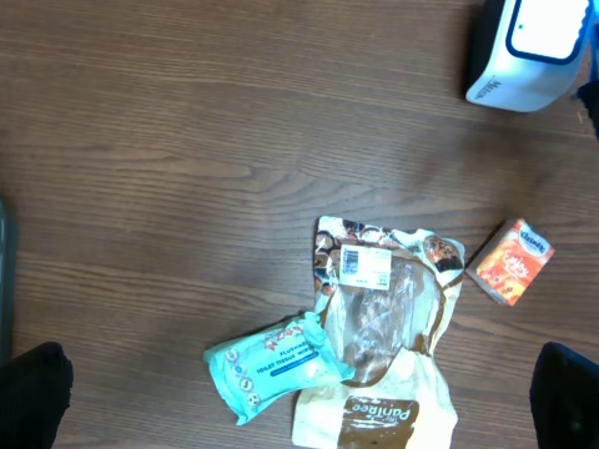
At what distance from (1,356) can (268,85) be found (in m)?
0.370

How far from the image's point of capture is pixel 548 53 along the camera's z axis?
0.398 meters

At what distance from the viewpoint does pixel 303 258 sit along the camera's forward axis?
419 mm

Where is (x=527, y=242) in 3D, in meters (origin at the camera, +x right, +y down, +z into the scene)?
(0.228, 0.018, 0.418)

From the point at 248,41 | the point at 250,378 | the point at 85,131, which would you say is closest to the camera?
the point at 250,378

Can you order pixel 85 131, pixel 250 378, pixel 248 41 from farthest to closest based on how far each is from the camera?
1. pixel 248 41
2. pixel 85 131
3. pixel 250 378

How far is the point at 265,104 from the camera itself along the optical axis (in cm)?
43.0

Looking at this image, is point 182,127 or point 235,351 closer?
point 235,351

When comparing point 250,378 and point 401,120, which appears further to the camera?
point 401,120

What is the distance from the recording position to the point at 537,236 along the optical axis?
0.419 m

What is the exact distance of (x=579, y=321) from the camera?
0.449 m

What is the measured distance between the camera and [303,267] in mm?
418

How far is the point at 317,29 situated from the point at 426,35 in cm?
12.3

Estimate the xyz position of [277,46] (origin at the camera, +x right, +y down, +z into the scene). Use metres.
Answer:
(-0.024, -0.193, 0.439)

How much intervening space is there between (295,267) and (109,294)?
187 millimetres

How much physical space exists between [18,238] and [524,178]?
536mm

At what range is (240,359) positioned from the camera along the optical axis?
14.74 inches

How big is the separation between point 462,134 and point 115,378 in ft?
1.450

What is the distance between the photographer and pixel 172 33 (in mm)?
425

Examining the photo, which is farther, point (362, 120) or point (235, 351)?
point (362, 120)

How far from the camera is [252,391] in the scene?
1.233ft

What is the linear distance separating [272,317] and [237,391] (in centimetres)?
7.7

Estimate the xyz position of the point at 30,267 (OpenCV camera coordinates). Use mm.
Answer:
(-265, 42, 383)
